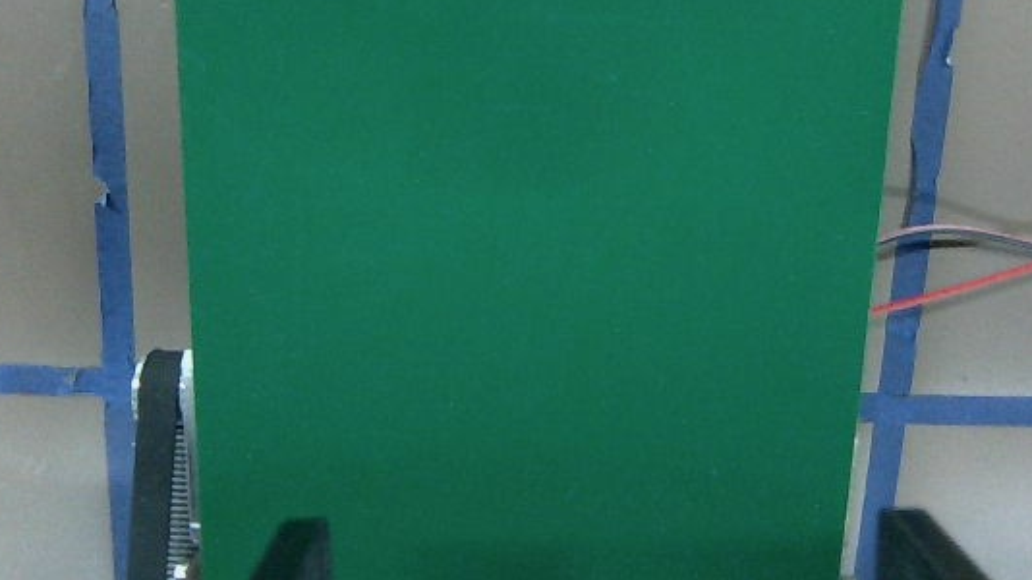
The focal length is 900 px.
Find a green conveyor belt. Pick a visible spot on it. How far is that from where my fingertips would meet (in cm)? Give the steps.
Where the fingertips would meet: pixel (597, 534), depth: about 16.0 cm
Green conveyor belt: pixel (538, 16), depth: about 18.5 cm
Forward = object depth - fingertip depth = 18.5 - 16.0 = 2.5 cm
Right of the fingertips: about -1.0 cm
Down from the fingertips: about -9.8 cm
Total distance = sqrt(forward^2 + right^2 + down^2) = sqrt(2.5^2 + (-1.0)^2 + (-9.8)^2) = 10.2 cm
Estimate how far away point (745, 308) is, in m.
0.20
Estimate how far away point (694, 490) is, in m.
0.21
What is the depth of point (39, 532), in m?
0.29
